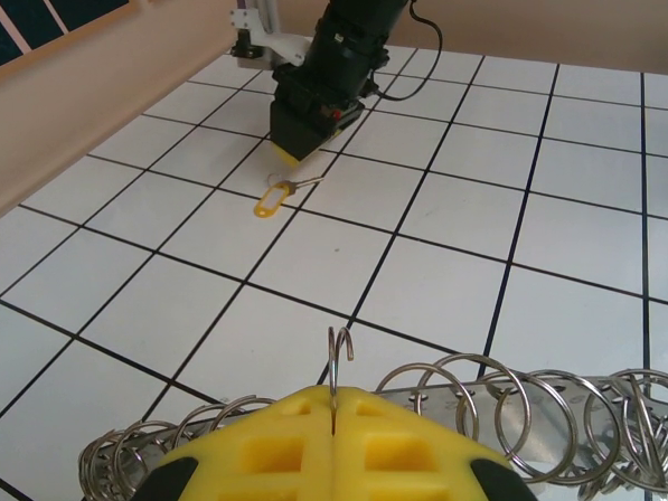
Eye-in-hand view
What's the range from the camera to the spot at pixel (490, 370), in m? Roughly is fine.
0.31 m, roughly.
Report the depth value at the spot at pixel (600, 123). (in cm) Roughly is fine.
I'd estimate 50 cm.
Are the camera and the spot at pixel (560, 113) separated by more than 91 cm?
No
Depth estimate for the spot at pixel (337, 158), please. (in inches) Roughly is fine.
Estimated at 19 in.
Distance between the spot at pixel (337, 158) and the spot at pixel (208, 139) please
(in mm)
Straight line: 168 mm.
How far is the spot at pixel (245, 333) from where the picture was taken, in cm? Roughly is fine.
34 cm.
